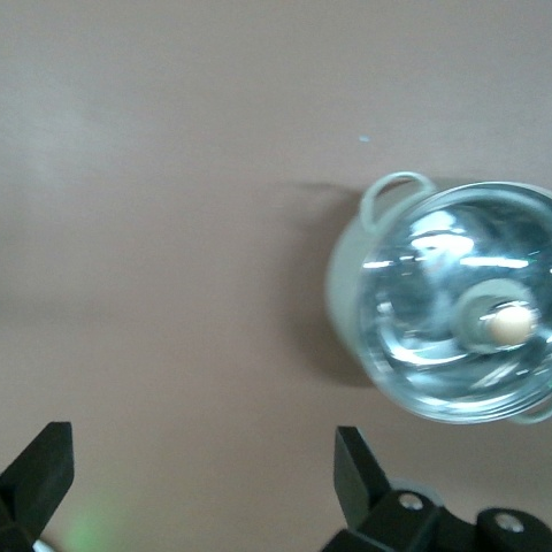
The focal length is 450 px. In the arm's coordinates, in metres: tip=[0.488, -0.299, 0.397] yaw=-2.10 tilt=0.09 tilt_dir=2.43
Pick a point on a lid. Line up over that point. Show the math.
Lid: pixel (477, 290)
Going straight down, the gripper lands at: (229, 272)
Error right in the image ≈ 0.240 m
Error up in the image ≈ 0.001 m
Image right, in the arm's axes = (cos(yaw), sin(yaw)) = (cos(-2.10), sin(-2.10)) = (-0.505, -0.863)
Image up, in the arm's axes = (-sin(yaw), cos(yaw)) = (0.863, -0.505)
Move = error right × image right + error up × image up = 0.240 × (-0.505, -0.863) + 0.001 × (0.863, -0.505) = (-0.120, -0.208) m
Goal = tip + move = (0.488, -0.299) + (-0.120, -0.208) = (0.368, -0.507) m
Distance to move = √((-0.120)² + (-0.208)²) = 0.240 m
Lined up already (within 0.02 m)? 0.240 ≥ 0.02, so no
